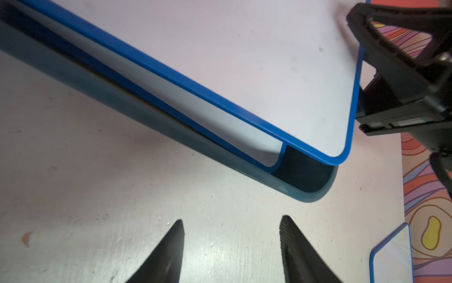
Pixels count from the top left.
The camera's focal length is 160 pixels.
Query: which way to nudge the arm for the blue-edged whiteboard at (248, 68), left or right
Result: right
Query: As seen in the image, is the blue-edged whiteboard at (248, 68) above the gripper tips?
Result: yes
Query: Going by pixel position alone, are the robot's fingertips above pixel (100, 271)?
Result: yes
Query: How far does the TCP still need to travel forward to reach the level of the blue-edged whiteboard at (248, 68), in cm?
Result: 4.2 cm
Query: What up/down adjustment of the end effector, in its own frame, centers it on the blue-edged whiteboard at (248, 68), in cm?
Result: up by 8.1 cm
